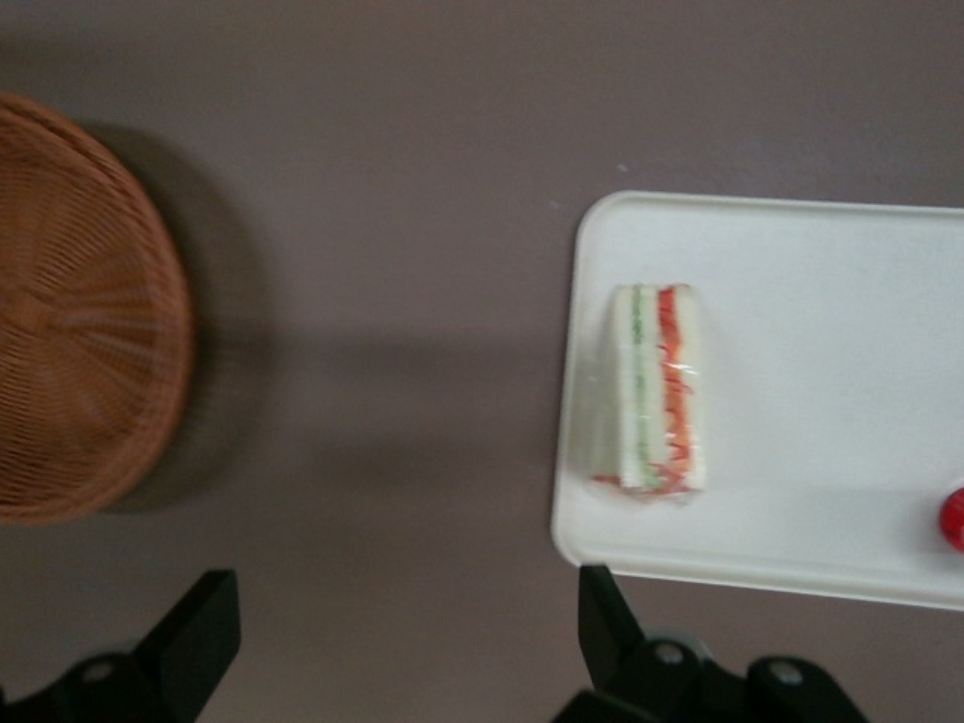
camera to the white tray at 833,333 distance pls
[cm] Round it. 38 cm.
